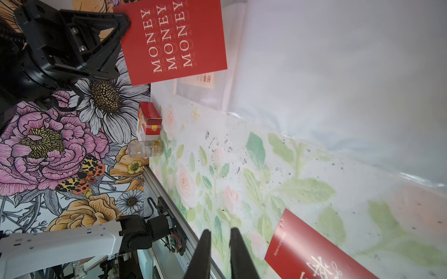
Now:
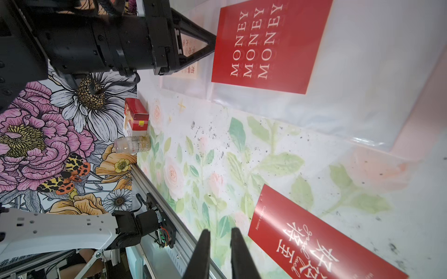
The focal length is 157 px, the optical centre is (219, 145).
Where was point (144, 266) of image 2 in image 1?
[154, 267]
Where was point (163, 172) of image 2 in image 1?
[174, 178]
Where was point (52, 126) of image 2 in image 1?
[70, 129]
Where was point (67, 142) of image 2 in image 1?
[84, 144]
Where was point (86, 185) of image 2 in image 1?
[100, 186]
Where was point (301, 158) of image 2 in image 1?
[332, 188]
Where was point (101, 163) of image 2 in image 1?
[115, 164]
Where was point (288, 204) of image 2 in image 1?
[313, 235]
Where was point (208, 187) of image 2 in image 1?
[222, 201]
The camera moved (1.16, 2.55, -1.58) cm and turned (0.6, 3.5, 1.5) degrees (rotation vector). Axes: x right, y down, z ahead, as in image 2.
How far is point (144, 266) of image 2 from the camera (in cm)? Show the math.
Match in image 1: (154, 267)
Lens distortion: small, but non-square pixels can throw off triangulation
Depth by eye ≈ 65.2 cm
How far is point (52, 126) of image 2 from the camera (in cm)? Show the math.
Match in image 1: (70, 129)
Lens distortion: small
With the camera's turn undone = (70, 129) rotated by (-0.6, -3.5, -1.5) degrees = (50, 134)
Shift in y = 134 − 126 = 8 px, too small to triangulate
Depth by eye ≈ 50.5 cm
